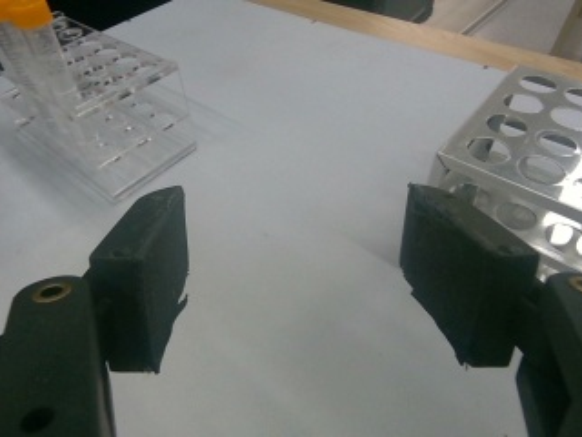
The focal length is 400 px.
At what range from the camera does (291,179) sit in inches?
11.20

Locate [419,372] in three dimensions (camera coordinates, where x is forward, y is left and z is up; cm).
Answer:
(19.2, -6.1, -7.4)

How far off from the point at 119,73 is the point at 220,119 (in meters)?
0.098

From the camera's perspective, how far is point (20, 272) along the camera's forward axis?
23.2 cm

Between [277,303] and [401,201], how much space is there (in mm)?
112

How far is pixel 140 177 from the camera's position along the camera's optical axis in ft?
0.919

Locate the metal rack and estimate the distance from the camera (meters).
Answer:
(573, 172), 0.177 meters

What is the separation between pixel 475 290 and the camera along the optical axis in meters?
0.079

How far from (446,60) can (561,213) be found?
27.4 cm

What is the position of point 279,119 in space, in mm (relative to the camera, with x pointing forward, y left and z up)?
(335, 11, 84)

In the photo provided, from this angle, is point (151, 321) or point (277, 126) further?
point (277, 126)

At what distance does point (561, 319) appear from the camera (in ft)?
0.218

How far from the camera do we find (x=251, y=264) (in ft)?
0.773

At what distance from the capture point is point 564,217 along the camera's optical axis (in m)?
0.172

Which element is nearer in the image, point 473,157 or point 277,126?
point 473,157

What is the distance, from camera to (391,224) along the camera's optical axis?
255 mm

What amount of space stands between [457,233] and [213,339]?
154mm

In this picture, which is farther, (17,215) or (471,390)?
(17,215)
